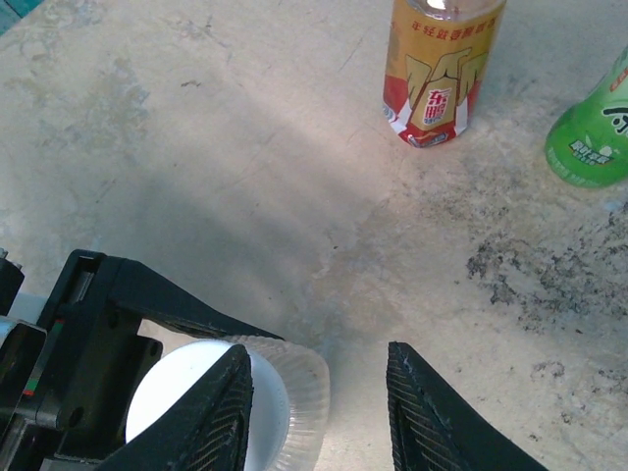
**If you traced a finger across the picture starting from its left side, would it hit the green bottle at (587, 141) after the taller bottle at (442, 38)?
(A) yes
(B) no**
(A) yes

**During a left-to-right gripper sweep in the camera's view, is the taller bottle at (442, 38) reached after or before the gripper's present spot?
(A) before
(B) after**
(B) after

